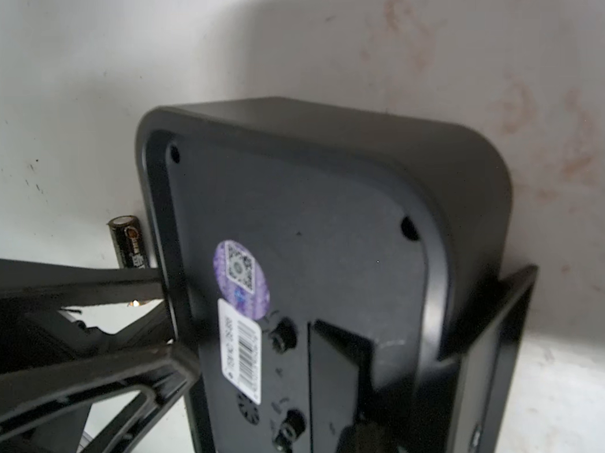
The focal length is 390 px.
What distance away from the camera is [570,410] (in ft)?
0.306

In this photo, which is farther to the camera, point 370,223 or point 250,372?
point 250,372

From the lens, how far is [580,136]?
0.074m

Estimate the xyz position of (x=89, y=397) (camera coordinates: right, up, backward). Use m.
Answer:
(-0.055, -0.042, -0.113)

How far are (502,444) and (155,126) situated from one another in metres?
0.132

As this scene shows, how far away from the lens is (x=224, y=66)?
0.141 meters

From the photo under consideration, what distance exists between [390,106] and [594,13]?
48mm

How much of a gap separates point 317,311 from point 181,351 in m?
0.050

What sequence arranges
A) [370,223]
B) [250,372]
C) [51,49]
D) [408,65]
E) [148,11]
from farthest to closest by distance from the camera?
[51,49], [148,11], [250,372], [408,65], [370,223]

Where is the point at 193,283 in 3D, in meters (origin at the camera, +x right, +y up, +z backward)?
(-0.033, -0.017, -0.130)

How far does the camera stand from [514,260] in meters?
0.092

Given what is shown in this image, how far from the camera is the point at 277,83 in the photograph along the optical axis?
0.127 m

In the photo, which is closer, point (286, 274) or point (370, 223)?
point (370, 223)

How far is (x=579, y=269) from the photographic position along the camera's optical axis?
82mm

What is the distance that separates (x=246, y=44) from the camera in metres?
0.131

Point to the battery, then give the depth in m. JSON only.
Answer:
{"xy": [129, 244], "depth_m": 0.222}

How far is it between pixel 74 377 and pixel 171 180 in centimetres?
5.4

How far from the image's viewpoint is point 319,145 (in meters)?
0.075
